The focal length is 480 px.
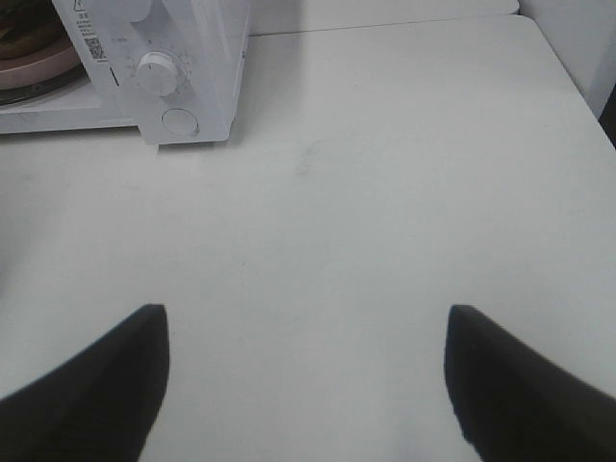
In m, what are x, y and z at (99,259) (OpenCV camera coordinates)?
(-0.193, 0.043, 0.446)

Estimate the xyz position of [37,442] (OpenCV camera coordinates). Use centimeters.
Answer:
(-3.5, 3.0, 6.2)

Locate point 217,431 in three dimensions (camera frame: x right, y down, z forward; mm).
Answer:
(-63, 152, 335)

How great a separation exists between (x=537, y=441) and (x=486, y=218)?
384mm

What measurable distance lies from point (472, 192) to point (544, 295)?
0.121 meters

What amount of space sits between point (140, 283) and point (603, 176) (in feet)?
1.454

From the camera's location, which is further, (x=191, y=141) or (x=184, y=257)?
(x=191, y=141)

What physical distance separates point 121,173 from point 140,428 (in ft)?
1.518

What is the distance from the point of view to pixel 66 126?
54.7 centimetres

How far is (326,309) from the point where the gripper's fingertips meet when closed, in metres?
0.276

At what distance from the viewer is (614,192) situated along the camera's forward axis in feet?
1.478

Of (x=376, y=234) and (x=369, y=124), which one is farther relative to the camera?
(x=369, y=124)

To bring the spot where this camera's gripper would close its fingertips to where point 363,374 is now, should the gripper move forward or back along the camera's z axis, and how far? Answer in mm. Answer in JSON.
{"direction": "forward", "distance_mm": 233}

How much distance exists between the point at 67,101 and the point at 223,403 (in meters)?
0.388

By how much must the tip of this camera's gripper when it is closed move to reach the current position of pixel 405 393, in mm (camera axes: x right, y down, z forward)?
(69, 96, 221)

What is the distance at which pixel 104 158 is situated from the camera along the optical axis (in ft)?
1.779

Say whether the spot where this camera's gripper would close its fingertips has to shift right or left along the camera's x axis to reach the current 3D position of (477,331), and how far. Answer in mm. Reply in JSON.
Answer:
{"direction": "right", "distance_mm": 36}

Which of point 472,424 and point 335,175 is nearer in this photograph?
point 472,424

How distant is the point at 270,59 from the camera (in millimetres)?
654

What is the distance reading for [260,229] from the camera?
45.4 centimetres

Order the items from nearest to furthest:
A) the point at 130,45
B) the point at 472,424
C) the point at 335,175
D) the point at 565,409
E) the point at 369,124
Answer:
the point at 565,409 < the point at 472,424 < the point at 130,45 < the point at 335,175 < the point at 369,124

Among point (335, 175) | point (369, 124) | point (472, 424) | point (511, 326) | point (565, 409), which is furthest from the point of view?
point (369, 124)

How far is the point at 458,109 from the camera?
55.1cm

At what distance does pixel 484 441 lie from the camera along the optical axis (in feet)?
0.331

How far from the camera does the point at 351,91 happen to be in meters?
0.590

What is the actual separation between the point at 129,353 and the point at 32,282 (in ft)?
1.327

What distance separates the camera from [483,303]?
0.384 m
